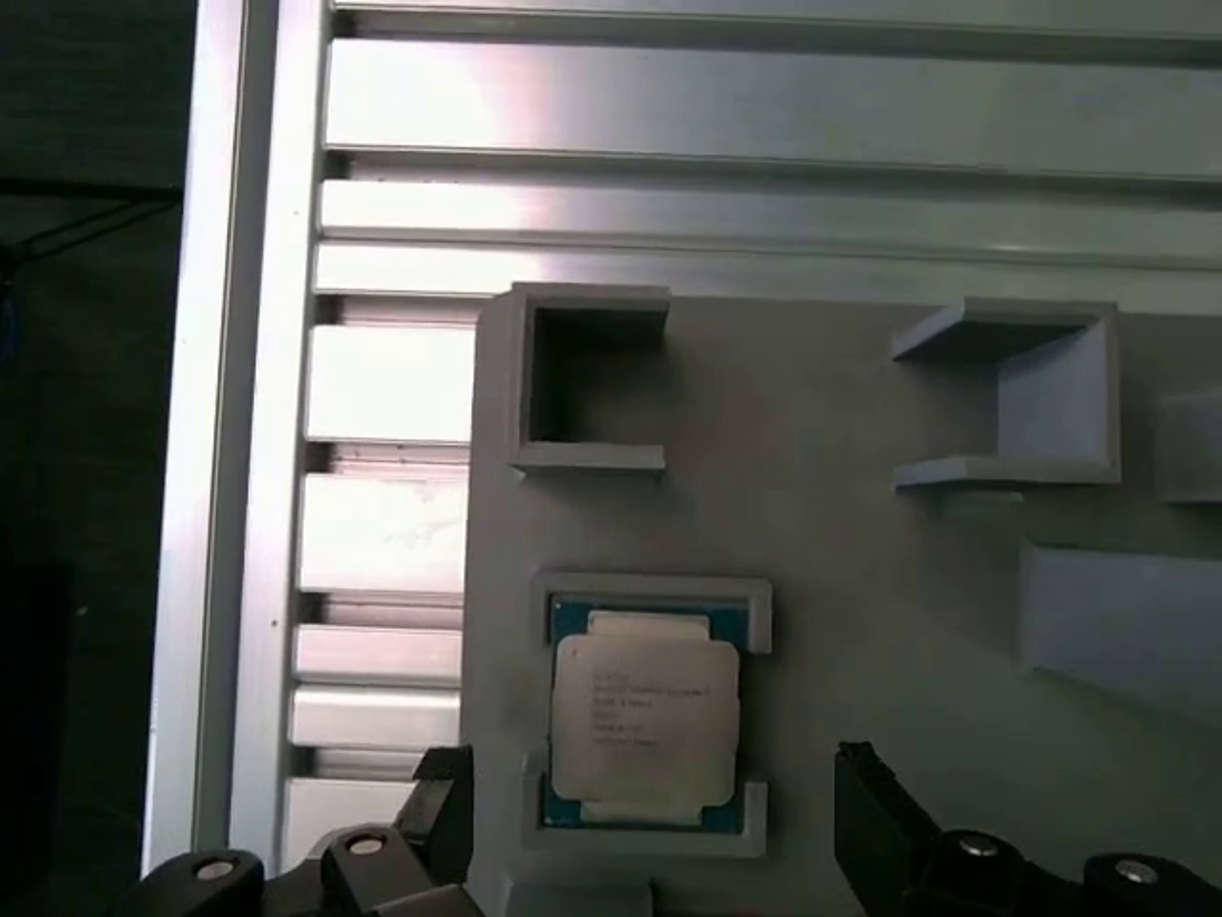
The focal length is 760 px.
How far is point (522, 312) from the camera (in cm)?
15.6
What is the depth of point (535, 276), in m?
0.204
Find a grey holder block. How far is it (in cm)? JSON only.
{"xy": [1051, 348], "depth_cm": 17.0}
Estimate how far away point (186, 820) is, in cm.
19.6
